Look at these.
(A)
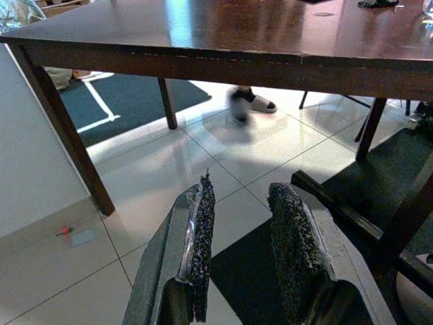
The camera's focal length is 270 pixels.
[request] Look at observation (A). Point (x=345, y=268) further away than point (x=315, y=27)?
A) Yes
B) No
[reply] B)
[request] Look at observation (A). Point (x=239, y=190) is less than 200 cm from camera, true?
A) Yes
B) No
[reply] A)
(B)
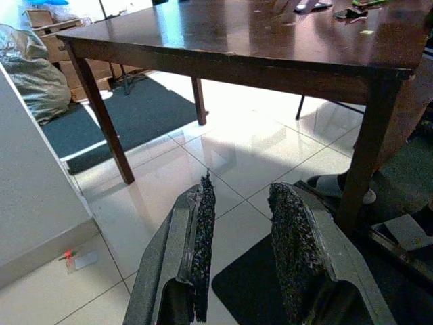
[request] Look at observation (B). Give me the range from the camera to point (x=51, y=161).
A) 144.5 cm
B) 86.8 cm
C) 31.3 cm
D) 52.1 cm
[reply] B)
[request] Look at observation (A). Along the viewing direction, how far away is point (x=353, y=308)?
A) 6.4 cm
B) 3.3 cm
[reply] A)
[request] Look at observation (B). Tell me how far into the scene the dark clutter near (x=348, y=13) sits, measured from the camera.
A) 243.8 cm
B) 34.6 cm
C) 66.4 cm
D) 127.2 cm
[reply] C)
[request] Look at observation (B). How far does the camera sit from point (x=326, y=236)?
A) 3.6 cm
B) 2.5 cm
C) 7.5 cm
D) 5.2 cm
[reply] C)
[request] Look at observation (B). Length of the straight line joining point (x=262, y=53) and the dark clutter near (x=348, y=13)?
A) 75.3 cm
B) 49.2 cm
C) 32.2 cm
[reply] C)
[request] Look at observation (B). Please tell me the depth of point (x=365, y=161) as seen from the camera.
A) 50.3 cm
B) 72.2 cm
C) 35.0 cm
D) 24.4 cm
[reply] A)
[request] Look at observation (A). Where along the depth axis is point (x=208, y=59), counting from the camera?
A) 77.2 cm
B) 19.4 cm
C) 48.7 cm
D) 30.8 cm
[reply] C)
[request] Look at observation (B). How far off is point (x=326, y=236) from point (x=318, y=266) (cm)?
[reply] 1.0 cm
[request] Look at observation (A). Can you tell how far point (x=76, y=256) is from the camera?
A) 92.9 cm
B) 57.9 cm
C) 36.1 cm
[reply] A)
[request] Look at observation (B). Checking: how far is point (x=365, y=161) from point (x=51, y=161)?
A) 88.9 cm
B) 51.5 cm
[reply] A)
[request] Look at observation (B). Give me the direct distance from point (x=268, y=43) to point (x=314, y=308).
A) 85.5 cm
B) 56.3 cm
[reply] B)
